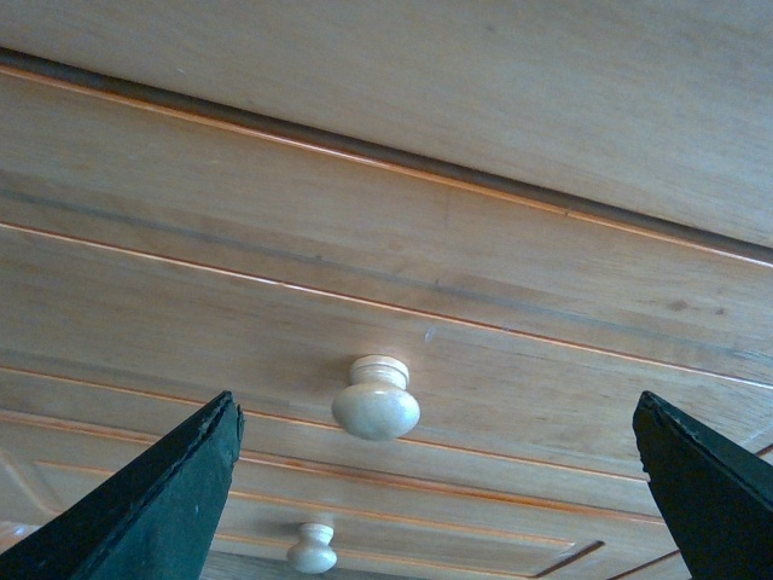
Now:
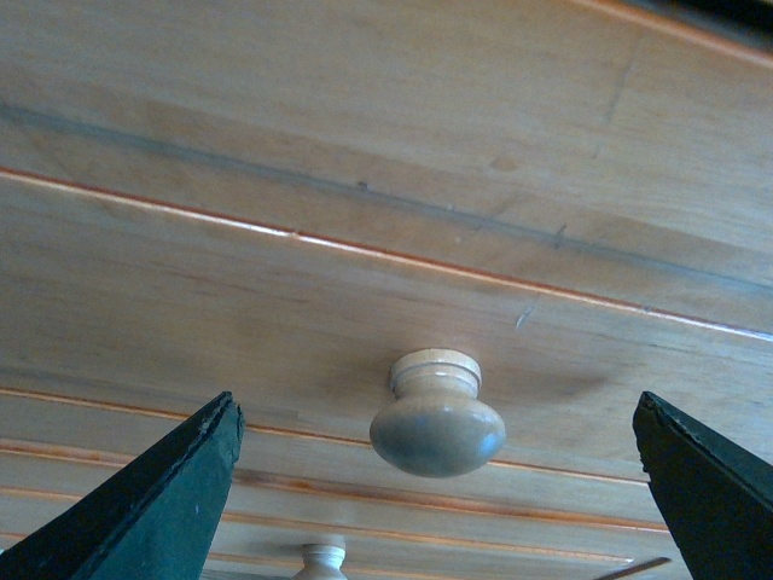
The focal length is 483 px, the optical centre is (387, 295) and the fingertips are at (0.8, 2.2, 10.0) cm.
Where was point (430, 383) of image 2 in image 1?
[371, 377]
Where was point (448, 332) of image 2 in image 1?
[382, 344]
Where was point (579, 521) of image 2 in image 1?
[516, 502]
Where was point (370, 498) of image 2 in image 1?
[348, 476]
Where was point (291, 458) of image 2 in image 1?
[286, 440]
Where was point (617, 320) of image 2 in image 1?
[489, 337]
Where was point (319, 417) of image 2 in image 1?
[303, 405]
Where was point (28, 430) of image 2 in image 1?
[98, 415]
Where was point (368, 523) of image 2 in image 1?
[350, 502]
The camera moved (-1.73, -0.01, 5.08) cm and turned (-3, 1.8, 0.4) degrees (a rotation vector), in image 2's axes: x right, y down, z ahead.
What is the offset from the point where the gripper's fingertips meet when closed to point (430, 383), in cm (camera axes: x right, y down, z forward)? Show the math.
In image 1: (371, 377)
Lens distortion: small
Without the rotation = (371, 377) rotated by (3, -1.8, -0.4) degrees = (356, 351)
Shift in x = 356 - 430 = -74 px
Pixels from centre = 356 - 387 = -31 px
Depth = (focal length * move right - pixels from centre * move ahead) / shift = (483 * (-1.73) - (-31) * 5.08) / (-74) = (-835.59 - (-157.48)) / (-74) = -678.11 / (-74) = 9.2 cm
Right of the camera = (x - centre x) * depth / focal length = (430 - 387) * 9.2 / 483 = 0.8 cm
Down from the camera = (y - centre y) * depth / focal length = (383 - 295) * 9.2 / 483 = 1.7 cm
From the fingertips = (right, down, depth) - fingertips = (0.8, 1.7, 9.2) - (0.8, 2.2, 10.0) = (0.0, -0.5, -0.8) cm
Between the fingers? yes
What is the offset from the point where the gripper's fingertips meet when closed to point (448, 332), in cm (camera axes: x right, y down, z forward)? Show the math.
In image 1: (382, 344)
Lens distortion: small
Without the rotation = (382, 344) rotated by (3, -1.8, -0.4) degrees = (367, 319)
Shift in x = 367 - 448 = -81 px
Pixels from centre = 367 - 387 = -20 px
Depth = (focal length * move right - pixels from centre * move ahead) / shift = (483 * (-1.73) - (-20) * 5.08) / (-81) = (-835.59 - (-101.6)) / (-81) = -733.99 / (-81) = 9.1 cm
Right of the camera = (x - centre x) * depth / focal length = (448 - 387) * 9.1 / 483 = 1.1 cm
Down from the camera = (y - centre y) * depth / focal length = (332 - 295) * 9.1 / 483 = 0.7 cm
From the fingertips = (right, down, depth) - fingertips = (1.1, 0.7, 9.1) - (0.8, 2.2, 10.0) = (0.3, -1.5, -0.9) cm
Between the fingers? no
